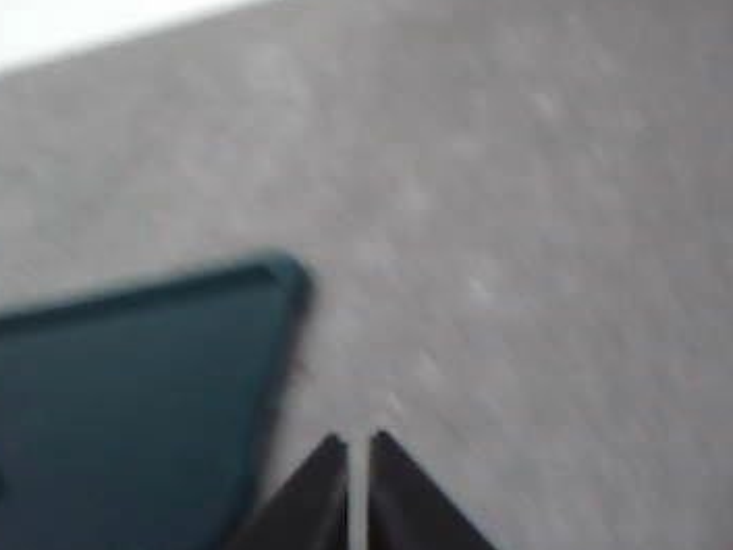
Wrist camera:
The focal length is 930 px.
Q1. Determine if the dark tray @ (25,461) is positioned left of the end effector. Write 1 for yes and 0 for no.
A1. 1

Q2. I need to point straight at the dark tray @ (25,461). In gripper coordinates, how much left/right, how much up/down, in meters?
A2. 0.127 left, 0.140 down

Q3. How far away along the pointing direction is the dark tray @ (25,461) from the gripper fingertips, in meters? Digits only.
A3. 0.205

